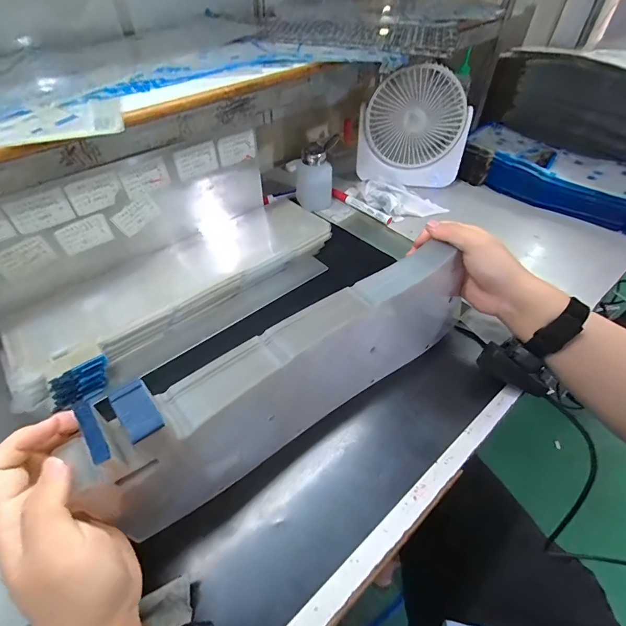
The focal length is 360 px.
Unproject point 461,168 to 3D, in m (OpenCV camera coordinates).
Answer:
(0.302, -0.294, 0.741)

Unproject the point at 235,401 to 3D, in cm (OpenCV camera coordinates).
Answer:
(-5.8, 6.6, 27.2)

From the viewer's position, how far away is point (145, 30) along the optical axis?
1.711ft

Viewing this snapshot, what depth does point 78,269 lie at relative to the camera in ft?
1.614

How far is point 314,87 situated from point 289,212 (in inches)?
7.78

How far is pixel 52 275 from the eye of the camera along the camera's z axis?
0.469m

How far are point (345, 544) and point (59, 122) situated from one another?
0.435 metres

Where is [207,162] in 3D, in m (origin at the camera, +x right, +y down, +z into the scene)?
(-0.149, -0.212, 0.514)

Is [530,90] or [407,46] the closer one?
[407,46]

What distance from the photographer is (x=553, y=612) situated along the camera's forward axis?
47.1 cm

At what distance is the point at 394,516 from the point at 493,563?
12.58 inches

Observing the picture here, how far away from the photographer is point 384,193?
2.128 ft

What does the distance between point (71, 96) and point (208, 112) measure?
124 millimetres

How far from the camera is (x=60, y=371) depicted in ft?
1.268

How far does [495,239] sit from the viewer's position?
403mm

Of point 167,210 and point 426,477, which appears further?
point 167,210

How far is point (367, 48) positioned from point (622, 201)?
514mm

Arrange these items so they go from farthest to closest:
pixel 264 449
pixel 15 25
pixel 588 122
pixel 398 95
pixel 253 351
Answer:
pixel 588 122, pixel 398 95, pixel 15 25, pixel 264 449, pixel 253 351

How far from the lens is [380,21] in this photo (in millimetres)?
542

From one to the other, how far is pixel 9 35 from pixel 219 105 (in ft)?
1.031

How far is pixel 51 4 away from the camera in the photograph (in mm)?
459

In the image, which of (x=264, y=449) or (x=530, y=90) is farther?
(x=530, y=90)

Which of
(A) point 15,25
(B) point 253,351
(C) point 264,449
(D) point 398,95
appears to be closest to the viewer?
(B) point 253,351
